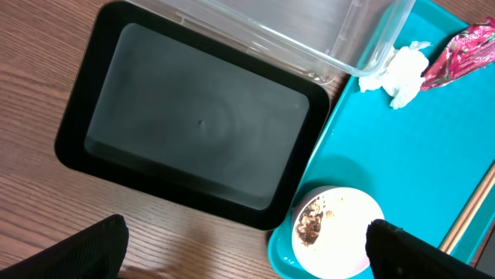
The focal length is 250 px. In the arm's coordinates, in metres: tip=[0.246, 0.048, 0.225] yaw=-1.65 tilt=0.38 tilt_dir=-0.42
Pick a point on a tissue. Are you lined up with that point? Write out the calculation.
Tissue: at (397, 77)
Where the gripper would land: (223, 148)
Offset right in the picture ≈ 0.216 m
Offset up in the picture ≈ 0.092 m
Picture right, in the arm's axes = (cos(yaw), sin(yaw)) = (cos(-1.65), sin(-1.65)) = (-0.079, -0.997)
Picture up, in the arm's axes = (-sin(yaw), cos(yaw)) = (0.997, -0.079)
Move = offset right × picture right + offset up × picture up = 0.216 × (-0.079, -0.997) + 0.092 × (0.997, -0.079) = (0.075, -0.223) m
Target = tip + move = (0.246, 0.048) + (0.075, -0.223) = (0.321, -0.175) m
Distance to move = √(0.075² + (-0.223)²) = 0.235 m
Lined up (within 0.02 m)? 0.235 ≥ 0.02, so no
